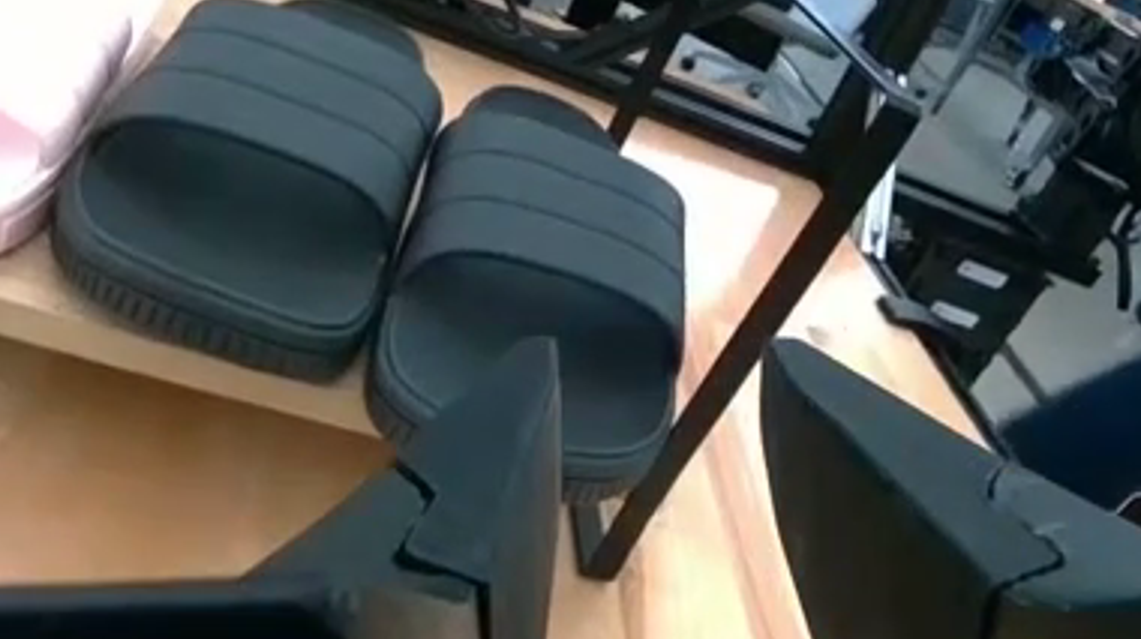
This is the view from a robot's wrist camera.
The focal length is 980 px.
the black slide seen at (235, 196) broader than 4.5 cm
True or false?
true
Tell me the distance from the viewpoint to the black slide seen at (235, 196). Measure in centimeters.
That's 27.3 cm.
